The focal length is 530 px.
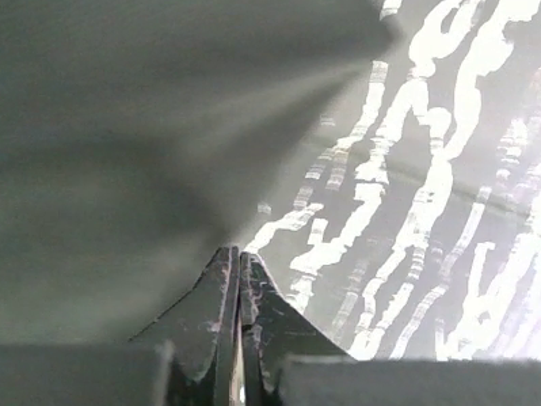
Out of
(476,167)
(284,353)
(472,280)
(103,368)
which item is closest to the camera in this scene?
(103,368)

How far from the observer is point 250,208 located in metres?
0.165

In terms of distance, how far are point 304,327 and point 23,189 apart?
0.074 metres

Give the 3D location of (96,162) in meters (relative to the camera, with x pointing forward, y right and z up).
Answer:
(0.125, -0.042, 0.010)

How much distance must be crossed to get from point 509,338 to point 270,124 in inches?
12.40

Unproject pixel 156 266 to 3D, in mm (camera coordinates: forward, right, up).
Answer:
(149, -32, -18)

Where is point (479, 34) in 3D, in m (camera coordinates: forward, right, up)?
(0.241, 0.094, 0.076)

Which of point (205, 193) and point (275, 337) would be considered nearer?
point (275, 337)

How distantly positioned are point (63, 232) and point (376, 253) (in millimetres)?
157

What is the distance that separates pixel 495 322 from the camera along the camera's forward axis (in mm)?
362

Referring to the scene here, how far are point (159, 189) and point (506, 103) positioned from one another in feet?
0.688

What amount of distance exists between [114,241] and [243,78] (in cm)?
5.4

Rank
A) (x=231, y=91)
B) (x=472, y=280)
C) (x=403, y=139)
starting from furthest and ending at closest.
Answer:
(x=472, y=280) → (x=403, y=139) → (x=231, y=91)

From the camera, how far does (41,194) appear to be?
0.122 metres

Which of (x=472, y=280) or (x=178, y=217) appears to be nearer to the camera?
(x=178, y=217)

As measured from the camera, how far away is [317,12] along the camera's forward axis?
0.141 m

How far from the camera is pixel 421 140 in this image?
9.48 inches

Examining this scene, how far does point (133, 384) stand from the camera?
33mm

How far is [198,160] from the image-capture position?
141mm

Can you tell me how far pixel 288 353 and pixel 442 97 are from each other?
0.192 m

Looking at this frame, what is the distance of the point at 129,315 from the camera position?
0.151 metres

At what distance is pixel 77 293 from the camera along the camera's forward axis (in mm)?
138

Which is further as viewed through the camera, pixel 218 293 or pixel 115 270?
pixel 115 270
